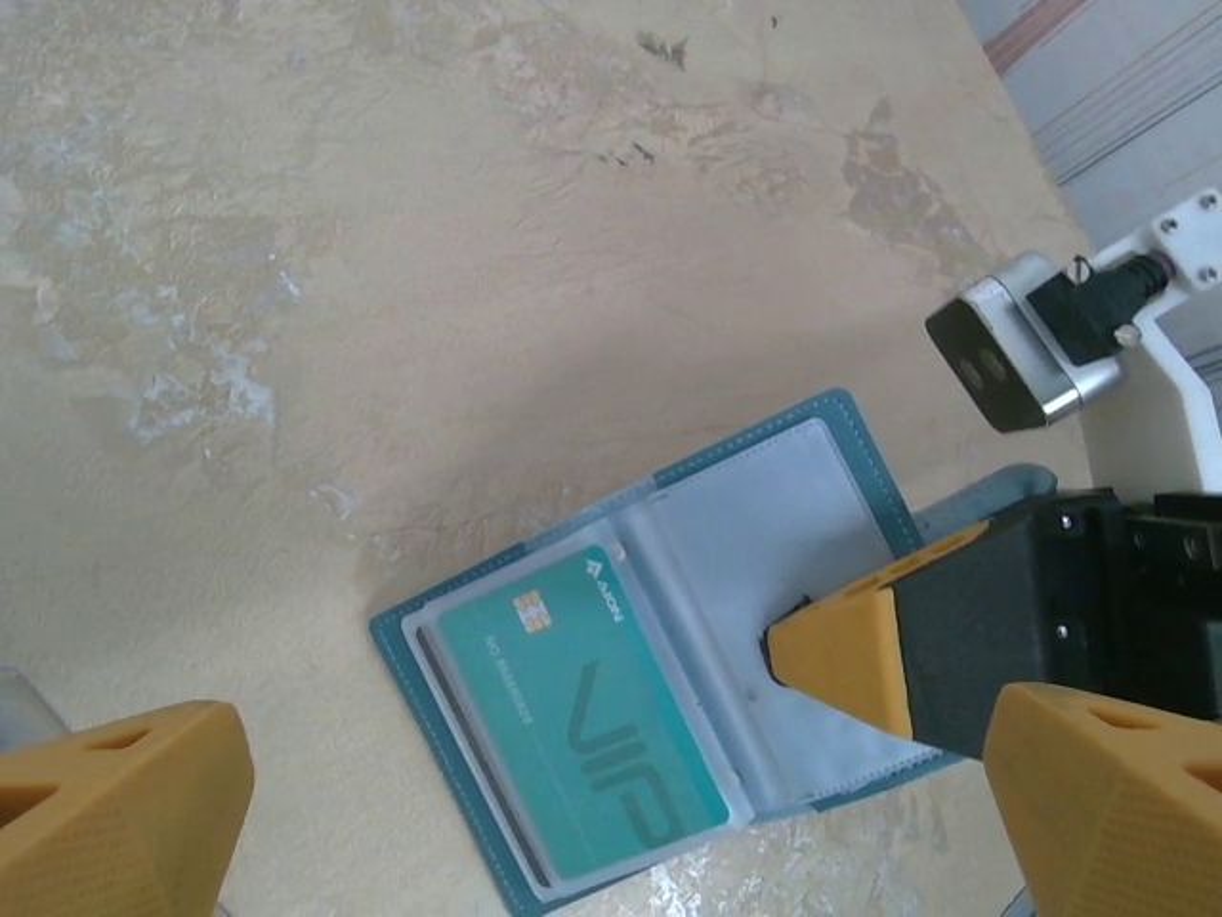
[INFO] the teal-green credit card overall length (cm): 8.4
